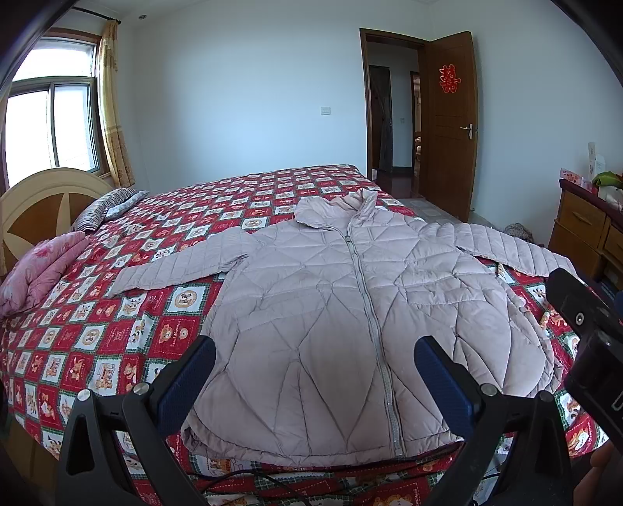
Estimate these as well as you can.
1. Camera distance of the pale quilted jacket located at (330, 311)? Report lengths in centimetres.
The depth of the pale quilted jacket located at (330, 311) is 32.3 cm.
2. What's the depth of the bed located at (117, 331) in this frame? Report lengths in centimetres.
The distance from the camera to the bed located at (117, 331) is 34.0 cm.
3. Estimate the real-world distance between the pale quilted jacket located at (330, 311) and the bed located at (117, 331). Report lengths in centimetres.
The distance from the pale quilted jacket located at (330, 311) to the bed located at (117, 331) is 40.9 cm.
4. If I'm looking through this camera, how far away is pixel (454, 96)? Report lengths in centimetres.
From the viewpoint of this photo, pixel (454, 96) is 158.9 cm away.
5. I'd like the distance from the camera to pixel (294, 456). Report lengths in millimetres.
The camera is separated from pixel (294, 456) by 189 mm.
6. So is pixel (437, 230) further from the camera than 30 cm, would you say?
yes
